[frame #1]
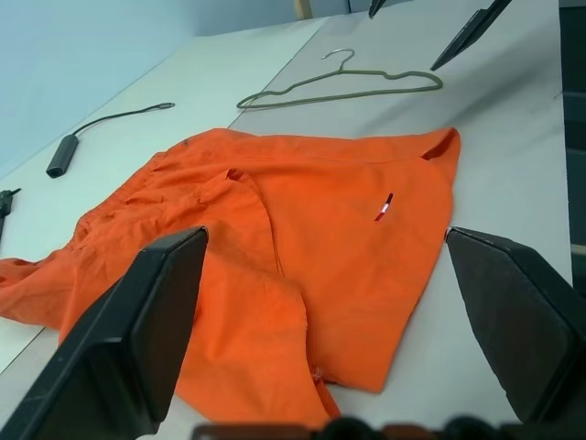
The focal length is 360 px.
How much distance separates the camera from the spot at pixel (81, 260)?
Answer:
29.9 centimetres.
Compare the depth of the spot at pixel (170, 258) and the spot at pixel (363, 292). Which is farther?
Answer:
The spot at pixel (363, 292).
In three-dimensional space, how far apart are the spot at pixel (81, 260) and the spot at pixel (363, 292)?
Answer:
23.3 centimetres.
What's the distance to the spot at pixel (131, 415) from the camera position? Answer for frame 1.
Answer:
6.6 centimetres.
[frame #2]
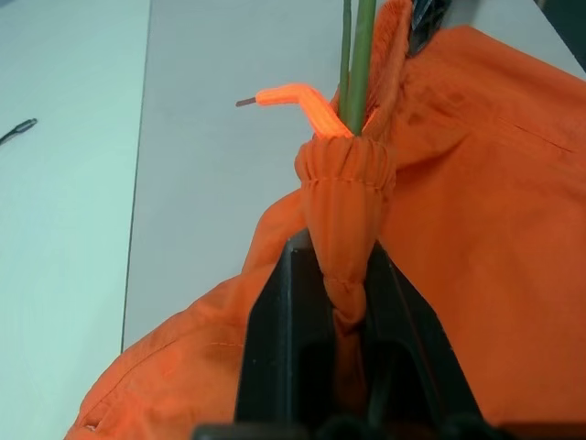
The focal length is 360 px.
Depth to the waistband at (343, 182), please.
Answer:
6.5 centimetres.
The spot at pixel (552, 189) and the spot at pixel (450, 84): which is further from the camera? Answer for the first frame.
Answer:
The spot at pixel (450, 84).
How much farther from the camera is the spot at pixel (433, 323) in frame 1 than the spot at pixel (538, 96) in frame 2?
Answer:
3.0 centimetres.
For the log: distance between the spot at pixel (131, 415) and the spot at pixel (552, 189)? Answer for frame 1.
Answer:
30.0 centimetres.
